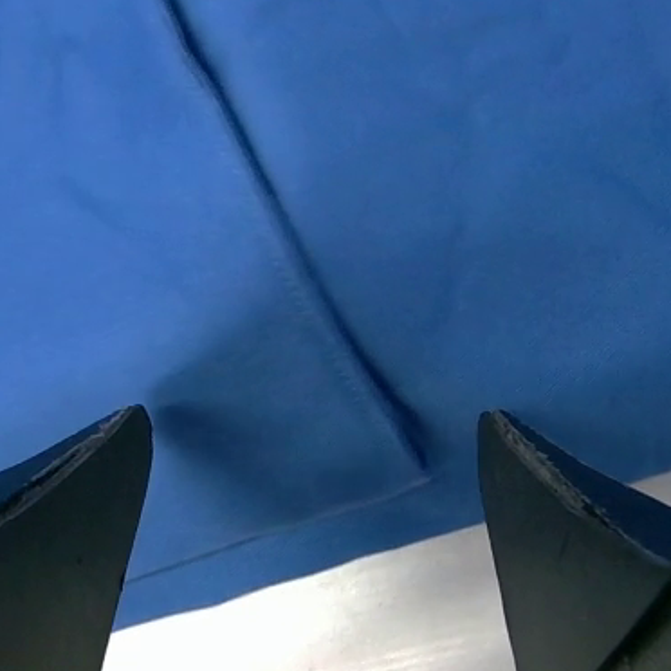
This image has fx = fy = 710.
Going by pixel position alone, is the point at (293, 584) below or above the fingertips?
Below.
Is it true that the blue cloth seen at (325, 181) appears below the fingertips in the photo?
No.
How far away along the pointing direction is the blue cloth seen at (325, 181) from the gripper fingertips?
4.4 cm.
